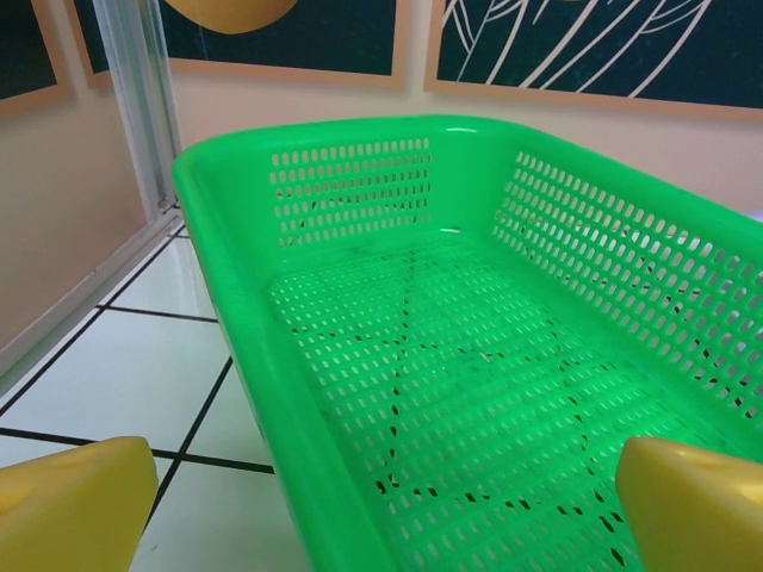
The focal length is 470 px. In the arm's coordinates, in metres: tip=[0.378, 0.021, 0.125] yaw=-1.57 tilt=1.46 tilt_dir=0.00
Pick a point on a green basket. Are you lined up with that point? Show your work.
Green basket: pixel (465, 303)
Going straight down, the gripper lands at: (380, 517)
Error right in the image ~ 0.064 m
Error up in the image ~ 0.214 m
Image right, in the arm's axes = (cos(yaw), sin(yaw)) = (cos(-1.57), sin(-1.57)) = (0.001, -1.000)
Image up, in the arm's axes = (-sin(yaw), cos(yaw)) = (1.000, 0.001)
Move = error right * image right + error up * image up = 0.064 * (0.001, -1.000) + 0.214 * (1.000, 0.001) = (0.214, -0.064) m
Target = tip + move = (0.378, 0.021) + (0.214, -0.064) = (0.592, -0.043) m
Distance to move = sqrt(0.214**2 + (-0.064)**2) = 0.223 m
Lined up (within 0.02 m)? 0.223 >= 0.02, so no
